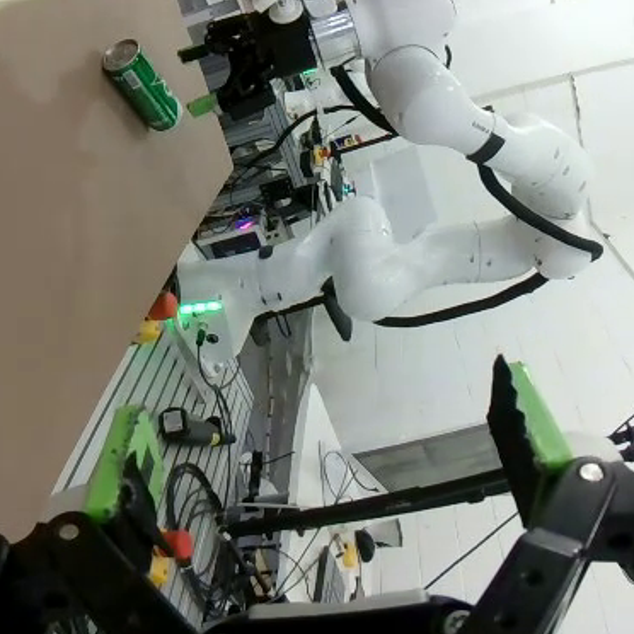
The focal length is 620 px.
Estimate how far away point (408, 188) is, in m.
3.269
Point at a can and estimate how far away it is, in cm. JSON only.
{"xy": [144, 84], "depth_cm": 73.9}
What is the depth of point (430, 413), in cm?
352.6
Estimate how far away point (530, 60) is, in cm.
415.2
